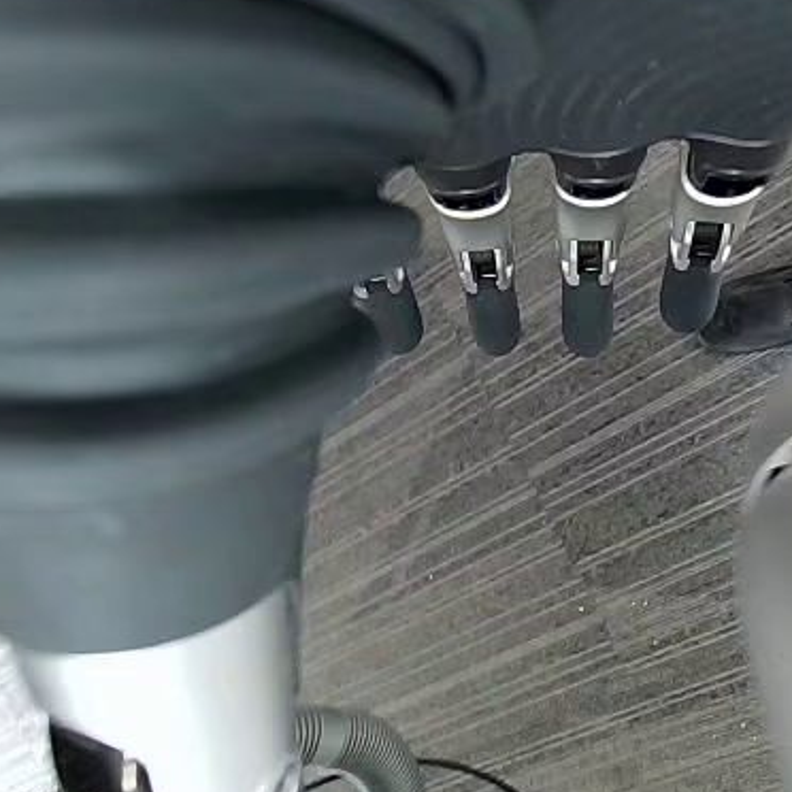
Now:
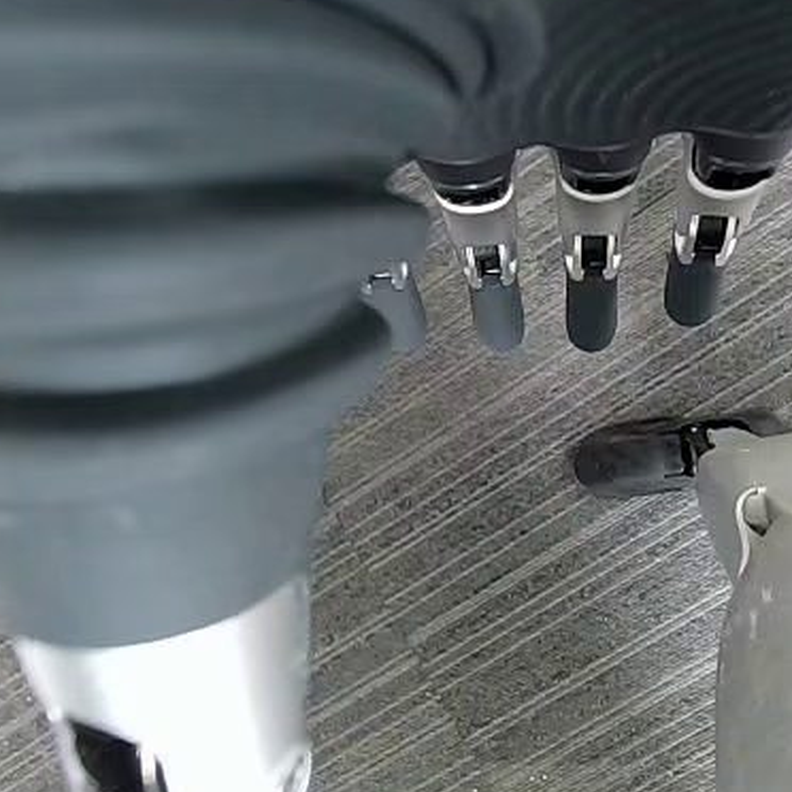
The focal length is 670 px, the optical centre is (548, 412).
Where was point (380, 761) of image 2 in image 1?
[499, 575]
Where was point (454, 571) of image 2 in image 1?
[572, 413]
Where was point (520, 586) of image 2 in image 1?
[633, 429]
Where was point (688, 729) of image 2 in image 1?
hidden
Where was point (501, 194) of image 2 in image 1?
on the gripper
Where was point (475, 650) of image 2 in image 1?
[588, 486]
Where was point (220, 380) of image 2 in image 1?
on the gripper
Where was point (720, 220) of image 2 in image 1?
on the gripper
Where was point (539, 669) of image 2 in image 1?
[646, 508]
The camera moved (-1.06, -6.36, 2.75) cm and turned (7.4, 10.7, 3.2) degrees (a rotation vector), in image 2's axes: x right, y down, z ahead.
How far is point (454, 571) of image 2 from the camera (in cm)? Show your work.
Same point in image 1: (572, 413)
Lens distortion: small
With the camera's turn undone = (572, 413) rotated by (-7.4, -10.7, -3.2) degrees = (448, 503)
Disparity in y = 503 - 571 = -68 px
Pixels from centre = 503 - 412 = 91 px
Depth = (focal length · move down - pixels from centre · move ahead) / disparity = (670 · (-6.36) - 91 · 2.75) / (-68) = (-4261.2 - 250.25) / (-68) = -4511.45 / (-68) = 66.3 cm
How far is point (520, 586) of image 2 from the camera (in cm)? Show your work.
Same point in image 1: (633, 429)
Lens distortion: small
With the camera's turn undone = (633, 429) rotated by (-7.4, -10.7, -3.2) degrees = (511, 515)
Disparity in y = 515 - 586 = -71 px
Pixels from centre = 515 - 412 = 103 px
Depth = (focal length · move down - pixels from centre · move ahead) / disparity = (670 · (-6.36) - 103 · 2.75) / (-71) = (-4261.2 - 283.25) / (-71) = -4544.45 / (-71) = 64.0 cm
